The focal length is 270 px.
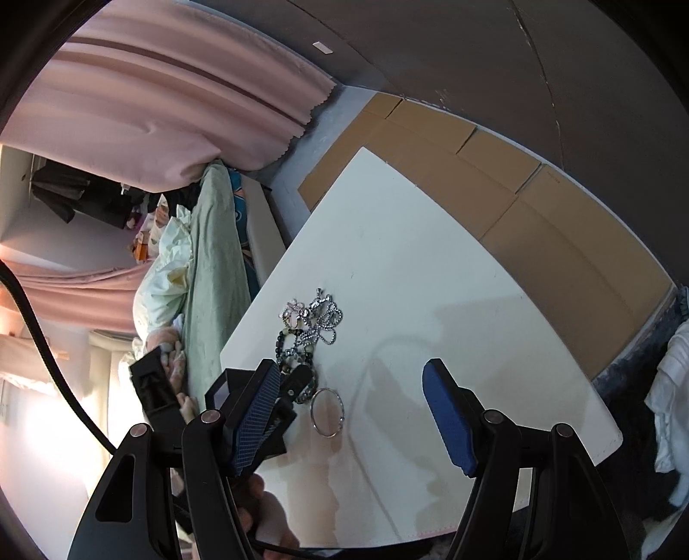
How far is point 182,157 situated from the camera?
1.072 meters

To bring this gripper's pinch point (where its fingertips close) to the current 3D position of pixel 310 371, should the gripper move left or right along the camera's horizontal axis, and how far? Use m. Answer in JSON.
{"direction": "left", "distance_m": 0.036}

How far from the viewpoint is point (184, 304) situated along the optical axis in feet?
2.651

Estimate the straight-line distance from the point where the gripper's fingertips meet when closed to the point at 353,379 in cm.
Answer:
10.1

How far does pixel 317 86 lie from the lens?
1151mm

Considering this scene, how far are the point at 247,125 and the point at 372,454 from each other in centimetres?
158.8

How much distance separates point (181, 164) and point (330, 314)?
1.380 m

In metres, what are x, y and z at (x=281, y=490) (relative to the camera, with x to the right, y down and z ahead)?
(-0.084, 0.244, 0.261)

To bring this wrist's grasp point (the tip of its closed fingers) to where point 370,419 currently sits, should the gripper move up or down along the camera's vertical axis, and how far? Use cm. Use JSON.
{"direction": "down", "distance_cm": 6.4}

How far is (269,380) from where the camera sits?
0.329 ft

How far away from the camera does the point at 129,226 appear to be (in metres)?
1.841

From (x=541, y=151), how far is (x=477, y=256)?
594 mm

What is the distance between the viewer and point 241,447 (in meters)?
0.069

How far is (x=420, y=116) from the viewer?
786mm

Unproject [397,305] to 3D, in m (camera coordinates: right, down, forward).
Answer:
(0.039, 0.007, 0.205)

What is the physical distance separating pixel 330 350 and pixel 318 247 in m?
0.118

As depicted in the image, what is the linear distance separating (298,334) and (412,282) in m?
0.146

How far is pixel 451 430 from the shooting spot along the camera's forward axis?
0.077 meters

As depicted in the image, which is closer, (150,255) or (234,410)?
(234,410)

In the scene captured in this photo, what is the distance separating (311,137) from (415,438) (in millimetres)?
1584

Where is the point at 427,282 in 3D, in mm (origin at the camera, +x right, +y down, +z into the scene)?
(58, -10, 189)

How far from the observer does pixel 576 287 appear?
39.7 cm

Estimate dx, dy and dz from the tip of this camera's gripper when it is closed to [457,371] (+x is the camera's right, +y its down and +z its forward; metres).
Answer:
(0.071, 0.013, 0.030)

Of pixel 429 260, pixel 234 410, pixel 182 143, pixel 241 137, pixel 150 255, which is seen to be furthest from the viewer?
pixel 150 255

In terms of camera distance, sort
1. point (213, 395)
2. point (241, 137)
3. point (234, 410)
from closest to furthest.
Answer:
point (234, 410) → point (213, 395) → point (241, 137)

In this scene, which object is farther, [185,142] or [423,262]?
[185,142]

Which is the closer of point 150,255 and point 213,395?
point 213,395
